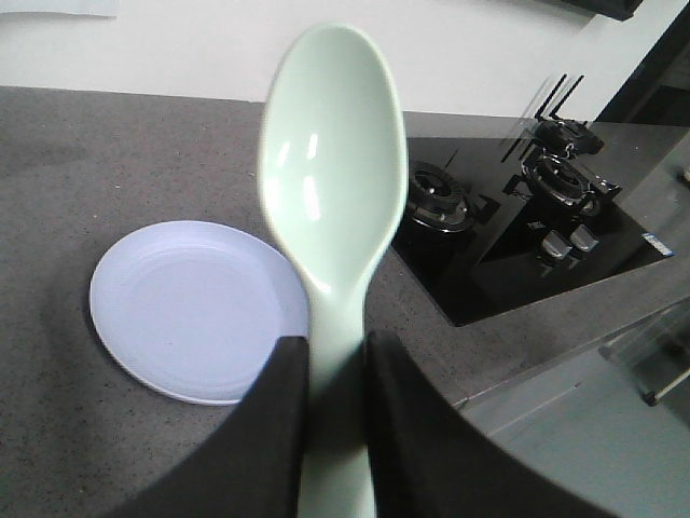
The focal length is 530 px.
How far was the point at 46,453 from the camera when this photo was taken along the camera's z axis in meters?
0.393

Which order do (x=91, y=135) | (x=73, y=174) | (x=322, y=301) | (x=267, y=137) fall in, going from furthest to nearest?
(x=91, y=135) → (x=73, y=174) → (x=267, y=137) → (x=322, y=301)

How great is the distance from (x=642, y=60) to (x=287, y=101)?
5.724 ft

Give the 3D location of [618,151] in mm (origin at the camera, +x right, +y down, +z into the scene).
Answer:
(805, -231, 1542)

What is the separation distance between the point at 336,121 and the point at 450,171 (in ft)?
2.886

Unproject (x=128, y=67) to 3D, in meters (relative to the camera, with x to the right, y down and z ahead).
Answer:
(-0.290, -0.230, 0.749)

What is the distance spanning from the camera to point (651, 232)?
1182mm

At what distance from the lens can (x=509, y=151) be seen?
3.931 feet

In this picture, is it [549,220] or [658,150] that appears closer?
[549,220]

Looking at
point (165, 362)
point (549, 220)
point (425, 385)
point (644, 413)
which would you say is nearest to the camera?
point (425, 385)

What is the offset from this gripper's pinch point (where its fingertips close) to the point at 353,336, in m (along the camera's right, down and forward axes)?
(0.003, -0.007, -0.003)

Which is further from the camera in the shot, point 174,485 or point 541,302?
point 541,302

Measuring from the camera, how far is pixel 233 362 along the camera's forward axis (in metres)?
0.504

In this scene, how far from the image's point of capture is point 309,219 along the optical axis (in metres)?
0.139

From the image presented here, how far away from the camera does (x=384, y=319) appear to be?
2.104 ft

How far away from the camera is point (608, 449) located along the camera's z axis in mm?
1853

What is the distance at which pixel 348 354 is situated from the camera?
0.112 metres

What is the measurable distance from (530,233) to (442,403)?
92.1 cm

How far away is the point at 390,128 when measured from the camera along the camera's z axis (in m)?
0.144

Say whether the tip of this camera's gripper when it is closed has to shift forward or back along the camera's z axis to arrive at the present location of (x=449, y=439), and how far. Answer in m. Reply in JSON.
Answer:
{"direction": "back", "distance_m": 0.044}

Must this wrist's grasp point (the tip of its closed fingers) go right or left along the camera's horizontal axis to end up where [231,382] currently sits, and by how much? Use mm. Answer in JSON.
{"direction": "left", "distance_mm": 96}

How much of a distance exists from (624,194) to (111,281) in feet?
3.978

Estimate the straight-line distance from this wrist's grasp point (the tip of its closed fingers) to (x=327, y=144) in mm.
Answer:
62

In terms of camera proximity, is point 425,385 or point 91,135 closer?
point 425,385

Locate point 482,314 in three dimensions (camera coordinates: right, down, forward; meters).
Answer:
(0.197, 0.111, 0.724)

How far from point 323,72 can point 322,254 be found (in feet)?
0.171

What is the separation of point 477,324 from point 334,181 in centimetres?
60.6
